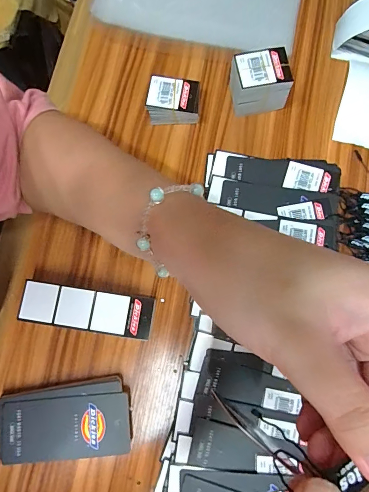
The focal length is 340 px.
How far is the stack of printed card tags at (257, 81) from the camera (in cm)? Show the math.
Endpoints: (261, 49), (261, 113)
Real span ~ 6.6 cm
Span in the image = 113 - 49 = 64 px
Depth = focal length * real span / span in the image = 340 * 6.6 / 64 = 35.1 cm
